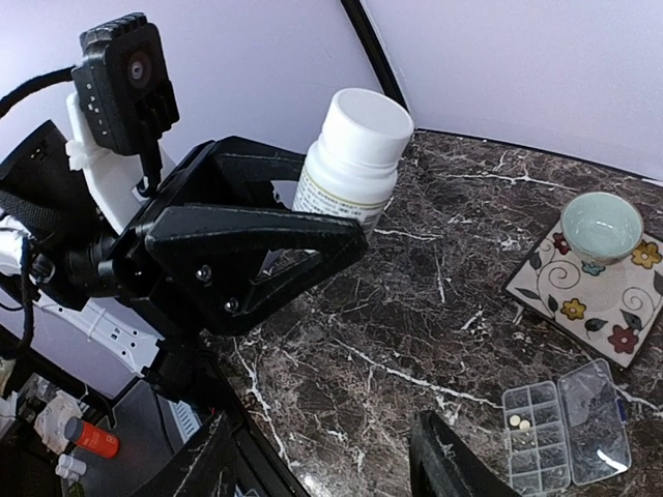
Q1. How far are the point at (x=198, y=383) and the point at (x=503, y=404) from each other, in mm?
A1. Somewhere around 442 mm.

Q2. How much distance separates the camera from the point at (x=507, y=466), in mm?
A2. 302 mm, roughly.

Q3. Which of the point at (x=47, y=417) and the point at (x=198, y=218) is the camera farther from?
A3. The point at (x=47, y=417), I'd say.

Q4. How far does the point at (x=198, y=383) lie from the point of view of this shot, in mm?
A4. Its depth is about 516 mm.

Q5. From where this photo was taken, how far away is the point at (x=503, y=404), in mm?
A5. Estimated at 347 mm.

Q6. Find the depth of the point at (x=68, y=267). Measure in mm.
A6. Roughly 182 mm.

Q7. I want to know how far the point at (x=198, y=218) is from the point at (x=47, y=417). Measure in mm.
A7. Somewhere around 894 mm.

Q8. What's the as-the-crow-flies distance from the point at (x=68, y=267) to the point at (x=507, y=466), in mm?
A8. That's roughly 441 mm.

